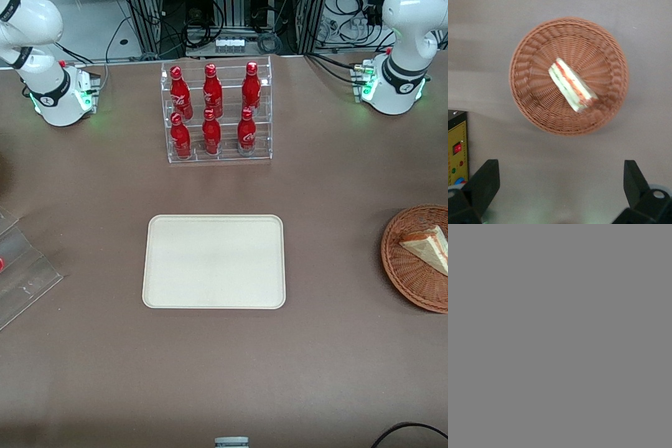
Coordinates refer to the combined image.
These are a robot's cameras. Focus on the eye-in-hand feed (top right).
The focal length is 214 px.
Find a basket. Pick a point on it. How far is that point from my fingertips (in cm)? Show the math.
Where the fingertips would meet: at (563, 163), depth ≈ 16.3 cm
Basket: at (531, 97), depth ≈ 57.1 cm
Forward = object depth − fingertip depth = 57.1 − 16.3 = 40.8 cm
Right of the fingertips ≈ -11.6 cm
Down from the fingertips ≈ -4.5 cm
Total distance = √(forward² + right² + down²) = √(40.8² + (-11.6)² + (-4.5)²) = 42.7 cm
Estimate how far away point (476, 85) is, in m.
0.586
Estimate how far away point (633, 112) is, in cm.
59.4
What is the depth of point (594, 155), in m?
0.623
